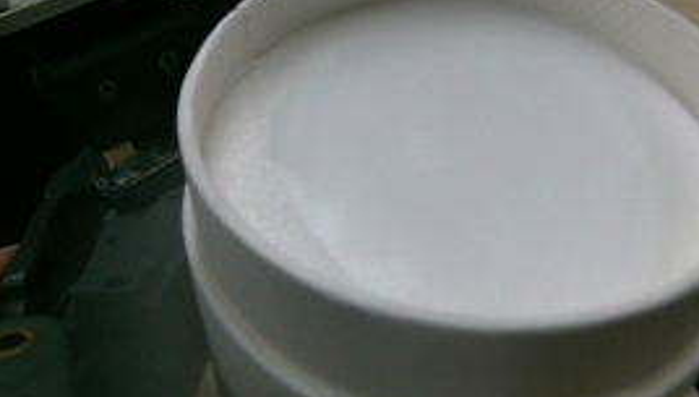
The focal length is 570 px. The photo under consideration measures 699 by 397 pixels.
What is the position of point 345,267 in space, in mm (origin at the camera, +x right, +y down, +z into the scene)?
(0, 7, 62)

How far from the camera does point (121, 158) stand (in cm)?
16.9

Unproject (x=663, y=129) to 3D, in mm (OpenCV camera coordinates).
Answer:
(42, -9, 73)

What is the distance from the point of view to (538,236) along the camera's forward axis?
2.51 inches

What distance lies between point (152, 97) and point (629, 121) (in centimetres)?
13.6

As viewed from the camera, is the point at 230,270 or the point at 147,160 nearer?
the point at 230,270

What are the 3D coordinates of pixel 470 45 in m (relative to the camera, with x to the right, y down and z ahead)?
(0.018, -0.023, 0.083)

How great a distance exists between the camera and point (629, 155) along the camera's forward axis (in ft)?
0.230

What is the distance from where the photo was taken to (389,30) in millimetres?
85

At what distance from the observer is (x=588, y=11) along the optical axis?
83 millimetres

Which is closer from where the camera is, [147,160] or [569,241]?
[569,241]

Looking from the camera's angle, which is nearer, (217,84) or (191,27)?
(217,84)

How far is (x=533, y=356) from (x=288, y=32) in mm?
57

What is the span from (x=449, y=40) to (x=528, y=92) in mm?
15

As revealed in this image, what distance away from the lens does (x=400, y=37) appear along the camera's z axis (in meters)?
0.084

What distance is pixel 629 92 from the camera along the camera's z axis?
7.7 cm

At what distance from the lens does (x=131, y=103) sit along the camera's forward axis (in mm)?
165

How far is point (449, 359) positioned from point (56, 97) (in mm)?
140

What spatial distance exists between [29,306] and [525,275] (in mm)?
119

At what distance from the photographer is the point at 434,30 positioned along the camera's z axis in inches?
3.33

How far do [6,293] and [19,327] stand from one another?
79mm
